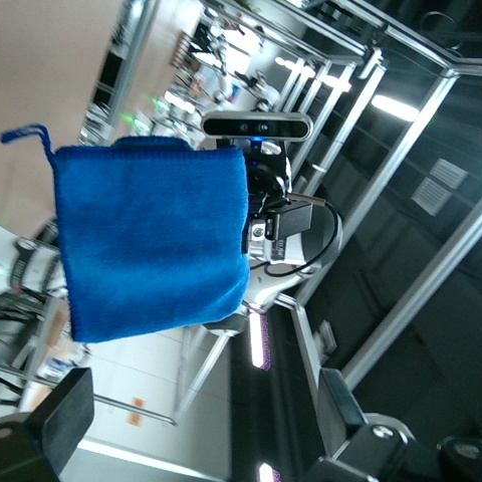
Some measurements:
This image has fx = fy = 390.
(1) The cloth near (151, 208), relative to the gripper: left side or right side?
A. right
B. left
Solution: B
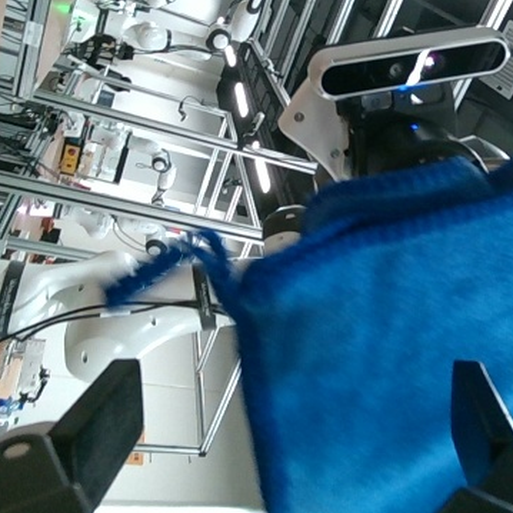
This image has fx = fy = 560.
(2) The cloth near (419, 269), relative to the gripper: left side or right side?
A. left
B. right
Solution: B
